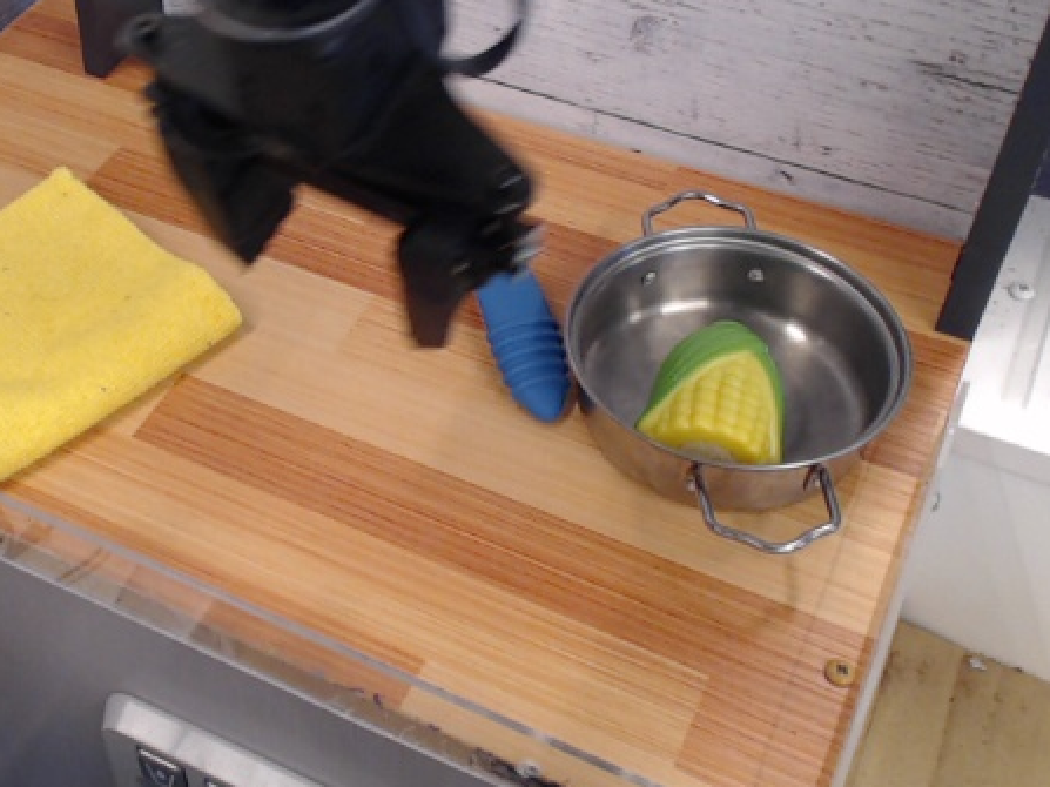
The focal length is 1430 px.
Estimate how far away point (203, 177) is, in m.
0.339
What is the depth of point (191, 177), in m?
0.343
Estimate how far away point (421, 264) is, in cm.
31.5
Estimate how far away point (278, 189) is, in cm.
37.2
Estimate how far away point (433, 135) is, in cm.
30.4
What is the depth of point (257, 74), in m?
0.295
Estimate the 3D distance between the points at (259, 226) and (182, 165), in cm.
3.7
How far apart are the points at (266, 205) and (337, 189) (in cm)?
4.5
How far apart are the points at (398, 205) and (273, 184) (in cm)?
5.8
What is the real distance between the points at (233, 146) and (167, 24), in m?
0.032
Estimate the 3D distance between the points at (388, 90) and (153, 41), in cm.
5.9
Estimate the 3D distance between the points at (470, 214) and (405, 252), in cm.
1.8
